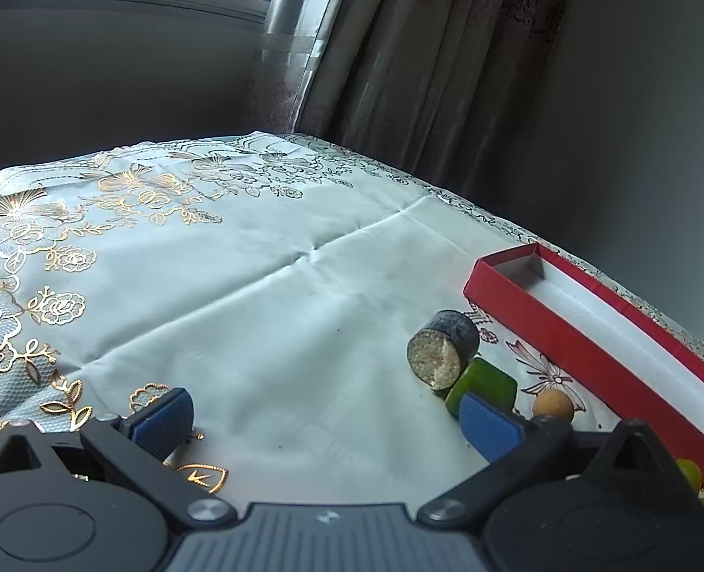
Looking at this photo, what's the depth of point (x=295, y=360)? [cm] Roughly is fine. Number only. 20
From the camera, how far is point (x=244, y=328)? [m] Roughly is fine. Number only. 0.21
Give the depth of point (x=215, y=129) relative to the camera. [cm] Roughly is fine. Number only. 81
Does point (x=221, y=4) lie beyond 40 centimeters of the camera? Yes
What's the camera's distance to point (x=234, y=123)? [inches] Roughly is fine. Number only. 31
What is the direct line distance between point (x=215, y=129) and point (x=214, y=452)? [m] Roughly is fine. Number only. 0.82
